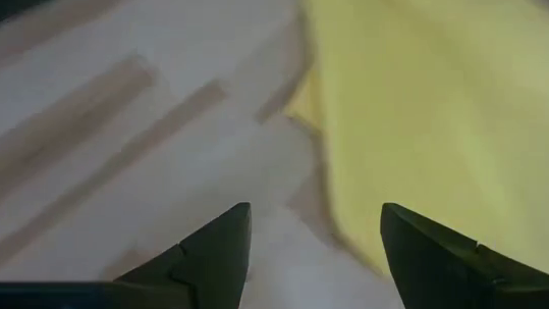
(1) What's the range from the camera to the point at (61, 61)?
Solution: The camera sees the point at (61, 61) at a depth of 190 millimetres.
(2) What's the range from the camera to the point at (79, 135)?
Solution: The camera sees the point at (79, 135) at a depth of 182 millimetres.
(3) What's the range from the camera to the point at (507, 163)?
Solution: The camera sees the point at (507, 163) at a depth of 262 millimetres.
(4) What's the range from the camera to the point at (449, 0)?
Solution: The camera sees the point at (449, 0) at a depth of 296 millimetres.
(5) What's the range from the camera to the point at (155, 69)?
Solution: The camera sees the point at (155, 69) at a depth of 204 millimetres.
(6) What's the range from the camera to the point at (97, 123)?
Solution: The camera sees the point at (97, 123) at a depth of 186 millimetres.
